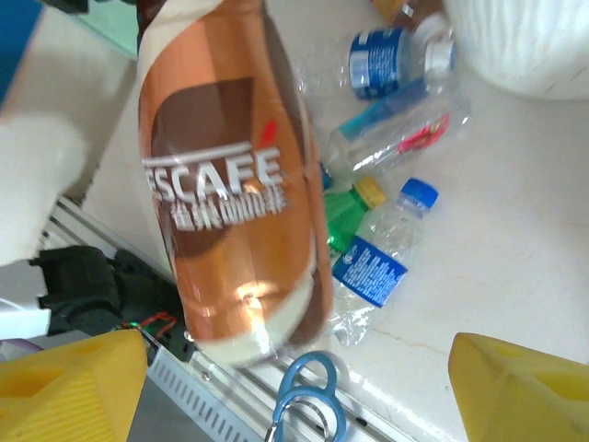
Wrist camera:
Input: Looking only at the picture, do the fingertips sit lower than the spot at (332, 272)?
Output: Yes.
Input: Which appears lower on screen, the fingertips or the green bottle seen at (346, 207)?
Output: In the image, the fingertips appear lower than the green bottle seen at (346, 207).
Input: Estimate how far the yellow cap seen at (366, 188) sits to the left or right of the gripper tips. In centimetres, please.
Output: 6.3 centimetres to the right, more or less.
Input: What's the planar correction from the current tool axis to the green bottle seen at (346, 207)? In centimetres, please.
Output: Shift 4.5 centimetres to the right and 6.5 centimetres down.
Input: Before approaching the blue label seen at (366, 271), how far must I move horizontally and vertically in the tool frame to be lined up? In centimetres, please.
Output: In the gripper frame, pointing the fingers straight at the blue label seen at (366, 271) calls for a shift of 5.7 centimetres to the right and 9.8 centimetres down.
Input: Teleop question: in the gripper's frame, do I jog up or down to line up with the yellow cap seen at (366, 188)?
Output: For pointing at the yellow cap seen at (366, 188), the required vertical shift in the tool frame is down.
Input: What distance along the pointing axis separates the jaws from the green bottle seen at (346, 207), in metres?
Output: Still 0.232 metres.
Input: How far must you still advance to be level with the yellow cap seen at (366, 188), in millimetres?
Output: The yellow cap seen at (366, 188): 236 millimetres.
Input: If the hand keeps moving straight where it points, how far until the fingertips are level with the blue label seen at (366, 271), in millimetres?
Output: I'd say 178 millimetres.
